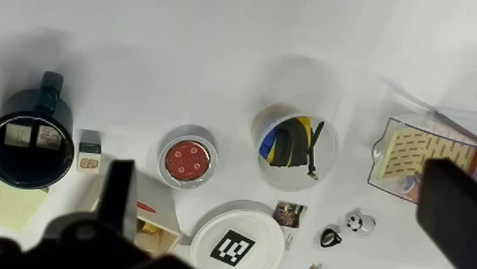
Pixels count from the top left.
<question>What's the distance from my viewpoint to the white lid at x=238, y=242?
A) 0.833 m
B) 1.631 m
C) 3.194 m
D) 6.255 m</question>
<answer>A</answer>
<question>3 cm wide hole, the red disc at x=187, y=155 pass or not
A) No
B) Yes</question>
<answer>A</answer>
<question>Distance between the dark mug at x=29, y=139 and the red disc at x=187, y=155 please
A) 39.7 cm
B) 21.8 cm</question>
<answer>B</answer>
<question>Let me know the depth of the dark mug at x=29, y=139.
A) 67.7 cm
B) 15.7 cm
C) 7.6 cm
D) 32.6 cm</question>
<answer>A</answer>
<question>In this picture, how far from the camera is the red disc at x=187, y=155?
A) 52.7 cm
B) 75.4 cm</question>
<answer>B</answer>
